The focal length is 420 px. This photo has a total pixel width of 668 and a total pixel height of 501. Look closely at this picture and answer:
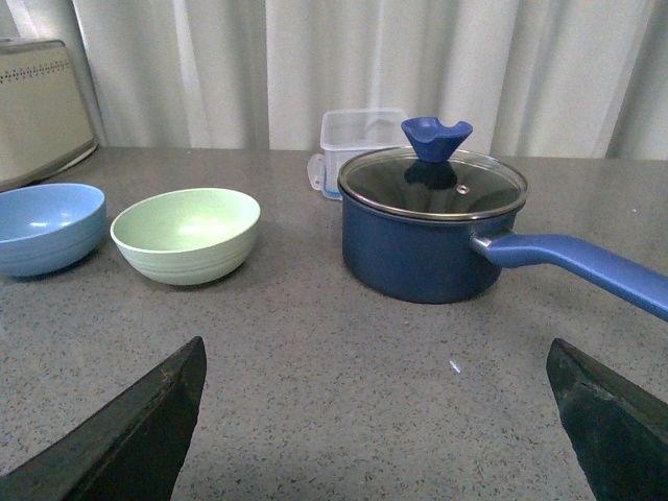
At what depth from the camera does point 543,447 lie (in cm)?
24.7

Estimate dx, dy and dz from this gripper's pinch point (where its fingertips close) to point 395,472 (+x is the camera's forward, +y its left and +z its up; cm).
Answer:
(13.3, -2.6, -10.0)

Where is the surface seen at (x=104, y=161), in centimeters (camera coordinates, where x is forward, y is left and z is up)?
(70.1, 39.0, 16.0)

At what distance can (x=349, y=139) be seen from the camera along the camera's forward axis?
0.73 meters

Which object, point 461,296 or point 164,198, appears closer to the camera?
point 461,296

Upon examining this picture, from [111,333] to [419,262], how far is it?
0.26 meters

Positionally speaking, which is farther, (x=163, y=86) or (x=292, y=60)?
(x=163, y=86)

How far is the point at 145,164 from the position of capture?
69.2cm

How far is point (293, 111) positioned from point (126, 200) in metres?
0.32

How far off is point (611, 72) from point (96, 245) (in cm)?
77.2

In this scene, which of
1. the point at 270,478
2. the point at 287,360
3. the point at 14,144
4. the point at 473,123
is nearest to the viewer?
the point at 270,478

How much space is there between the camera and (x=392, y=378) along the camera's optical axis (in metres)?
0.29

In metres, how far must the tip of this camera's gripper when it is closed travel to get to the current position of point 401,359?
0.22

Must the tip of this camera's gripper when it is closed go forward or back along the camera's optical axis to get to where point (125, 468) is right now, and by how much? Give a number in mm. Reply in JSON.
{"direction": "back", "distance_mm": 32}

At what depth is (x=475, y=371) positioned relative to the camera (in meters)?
0.30

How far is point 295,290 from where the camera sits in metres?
0.38

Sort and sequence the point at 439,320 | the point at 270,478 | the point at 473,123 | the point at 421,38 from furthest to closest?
the point at 473,123 > the point at 421,38 > the point at 439,320 > the point at 270,478

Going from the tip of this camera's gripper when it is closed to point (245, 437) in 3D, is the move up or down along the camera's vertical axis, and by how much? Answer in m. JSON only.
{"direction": "down", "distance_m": 0.089}

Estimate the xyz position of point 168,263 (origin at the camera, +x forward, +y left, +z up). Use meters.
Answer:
(0.339, 0.136, -0.007)

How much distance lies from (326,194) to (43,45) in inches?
18.87

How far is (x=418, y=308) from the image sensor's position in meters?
0.36

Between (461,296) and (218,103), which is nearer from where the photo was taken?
(461,296)

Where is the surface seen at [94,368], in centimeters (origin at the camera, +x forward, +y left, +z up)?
(30.0, 17.5, -8.3)

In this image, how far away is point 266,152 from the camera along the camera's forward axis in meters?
0.74

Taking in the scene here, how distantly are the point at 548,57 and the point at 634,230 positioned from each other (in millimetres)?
334

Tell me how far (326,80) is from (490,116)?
0.28 metres

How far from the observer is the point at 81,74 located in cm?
70.3
